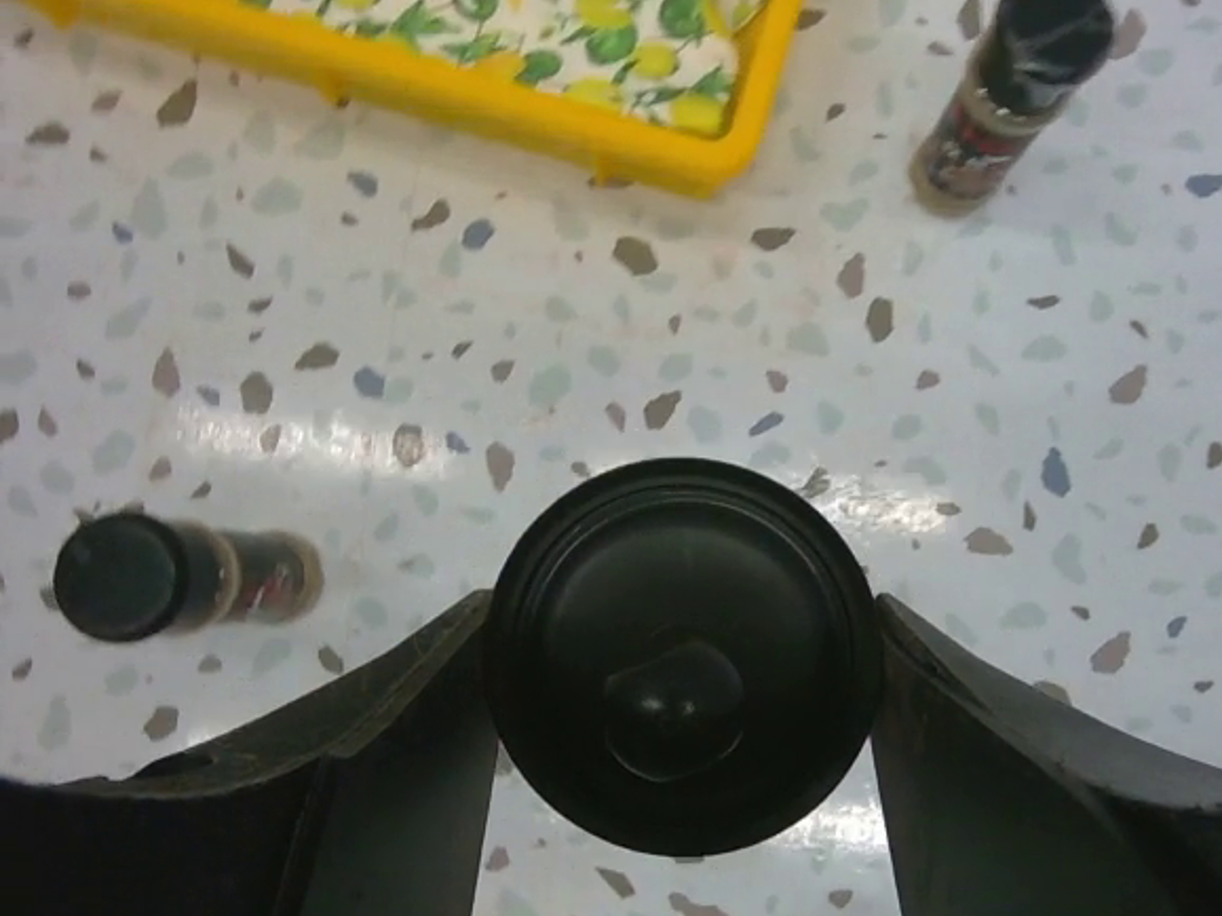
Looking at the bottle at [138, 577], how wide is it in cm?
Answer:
3.5
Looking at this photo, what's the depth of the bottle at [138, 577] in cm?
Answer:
24.9
